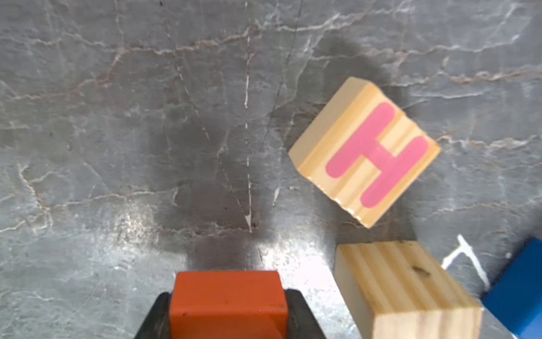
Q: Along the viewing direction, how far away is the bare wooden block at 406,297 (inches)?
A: 3.9 in
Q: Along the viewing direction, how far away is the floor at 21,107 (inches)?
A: 3.4 in
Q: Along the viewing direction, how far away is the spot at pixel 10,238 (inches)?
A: 3.9 in
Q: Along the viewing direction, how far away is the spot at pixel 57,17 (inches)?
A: 3.2 in
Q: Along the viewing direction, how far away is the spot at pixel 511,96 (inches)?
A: 4.4 in
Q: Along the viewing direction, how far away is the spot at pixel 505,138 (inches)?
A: 4.5 in
